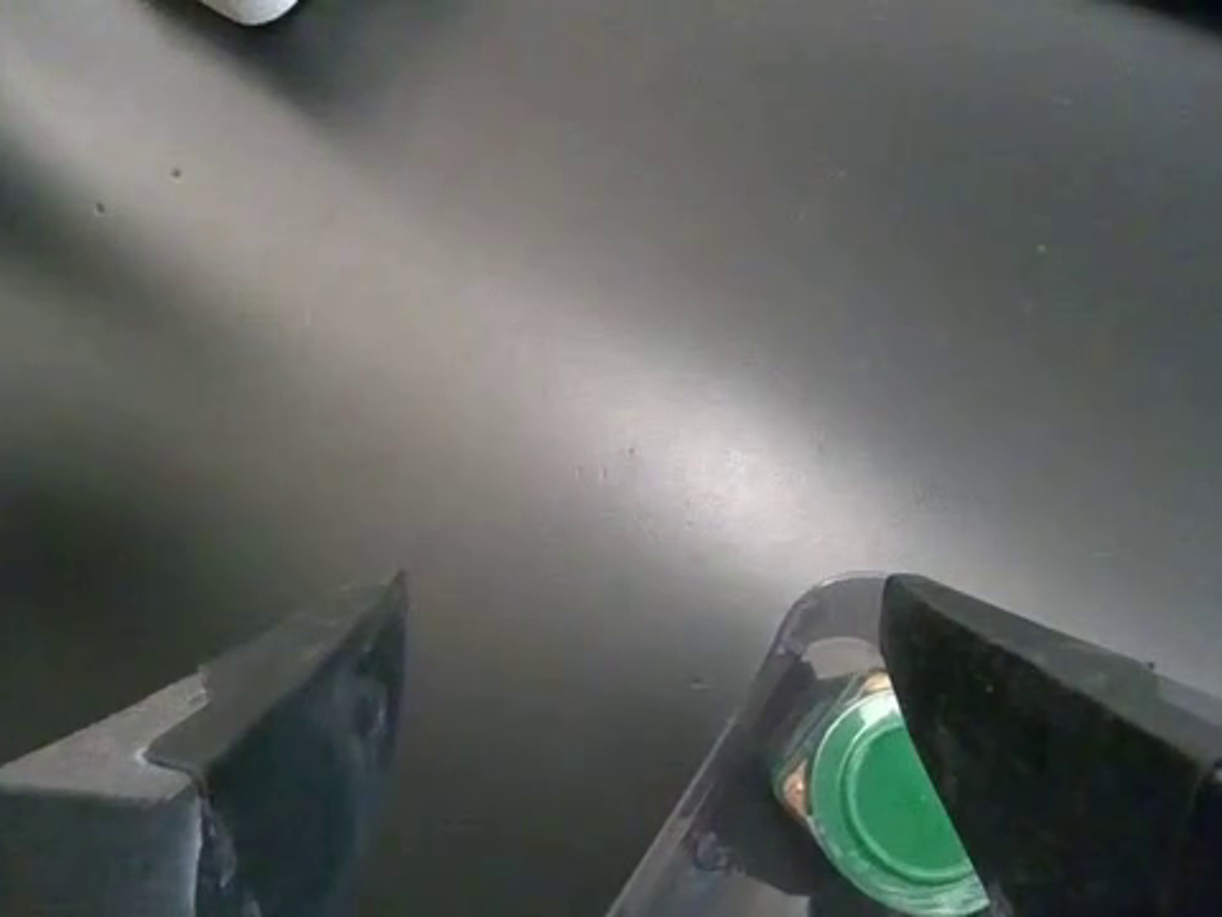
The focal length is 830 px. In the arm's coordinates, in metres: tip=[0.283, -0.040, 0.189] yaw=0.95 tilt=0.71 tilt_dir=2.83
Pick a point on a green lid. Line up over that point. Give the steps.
Green lid: pixel (882, 826)
Going straight down, the gripper lands at: (745, 680)
Error right in the picture ≈ 0.032 m
Error up in the picture ≈ -0.035 m
Picture right, in the arm's axes = (cos(yaw), sin(yaw)) = (cos(0.95), sin(0.95)) = (0.582, 0.813)
Picture up, in the arm's axes = (-sin(yaw), cos(yaw)) = (-0.813, 0.582)
Move = error right · picture right + error up · picture up = 0.032 · (0.582, 0.813) + (-0.035) · (-0.813, 0.582) = (0.047, 0.006) m
Target = tip + move = (0.283, -0.040) + (0.047, 0.006) = (0.330, -0.034) m
Length of the move = √(0.047² + 0.006²) = 0.047 m
Lined up before the move (within 0.02 m)? 0.047 ≥ 0.02, so no
